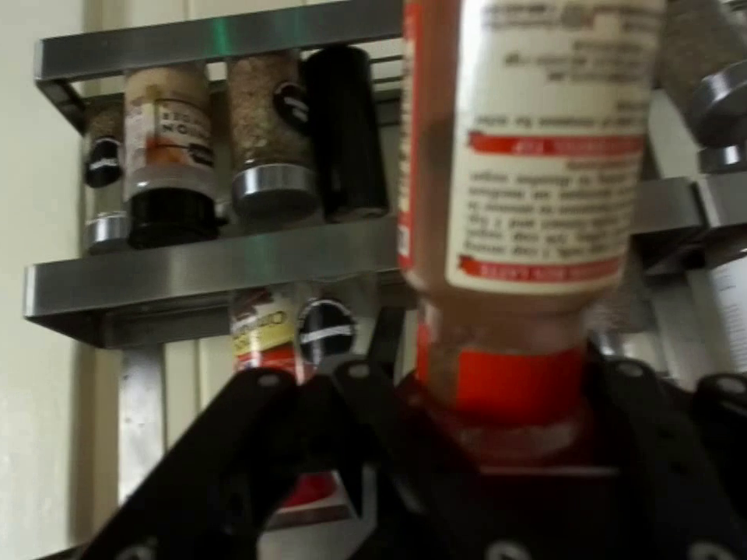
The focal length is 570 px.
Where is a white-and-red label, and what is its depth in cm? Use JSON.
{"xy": [555, 55], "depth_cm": 8.9}
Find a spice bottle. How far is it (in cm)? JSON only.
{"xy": [167, 98], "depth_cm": 28.5}
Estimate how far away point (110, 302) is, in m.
0.251
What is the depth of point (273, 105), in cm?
28.6
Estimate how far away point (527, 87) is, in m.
0.091
